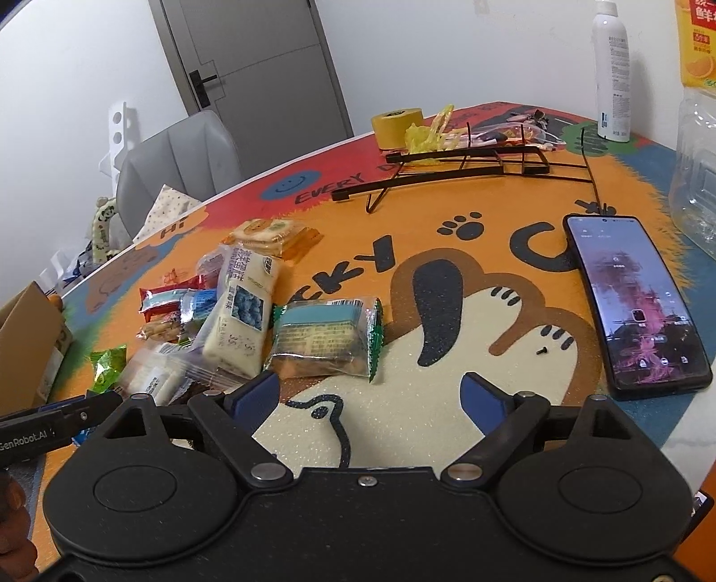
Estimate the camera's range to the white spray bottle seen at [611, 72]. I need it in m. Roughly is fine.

0.30 m

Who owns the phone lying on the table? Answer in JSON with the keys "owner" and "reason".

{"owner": null, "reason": "I can't tell who owns the phone from this photo."}

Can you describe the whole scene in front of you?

I'm looking across a table painted with a colourful cartoon design, with a group of wrapped snacks on the left and a phone on the right. Farther back on the table are a roll of yellow tape, a thin black metal frame and a white bottle. Behind the table there are white walls, a chair and a closed door.

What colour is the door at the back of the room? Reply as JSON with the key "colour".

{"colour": "grey"}

